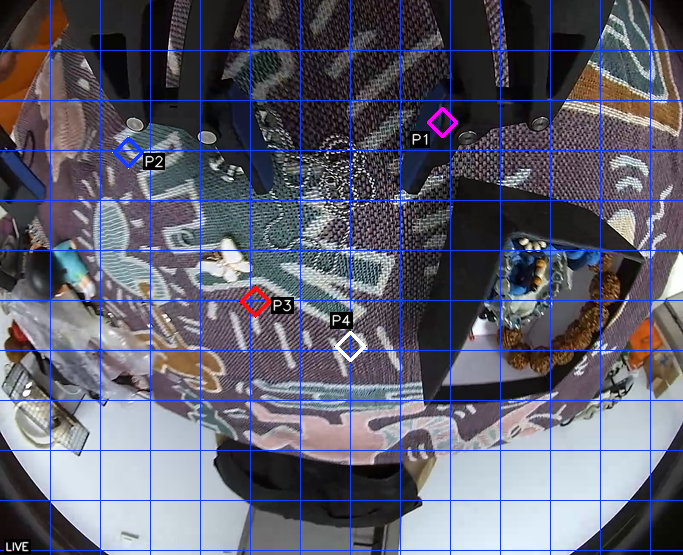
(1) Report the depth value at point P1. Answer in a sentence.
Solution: Point P1 has a depth from the camera of 2.6 in.
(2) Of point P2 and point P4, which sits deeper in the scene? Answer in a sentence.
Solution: In this photo, of point P2 and point P4, the more distant one is point P4.
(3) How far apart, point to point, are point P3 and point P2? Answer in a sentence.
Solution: The Euclidean distance from point P3 to point P2 measures 5.7 in.
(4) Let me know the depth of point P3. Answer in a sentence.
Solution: The distance from the camera to point P3 is 7.2 in.
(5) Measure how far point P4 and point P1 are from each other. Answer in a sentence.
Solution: Point P4 and point P1 are 6.8 in apart.
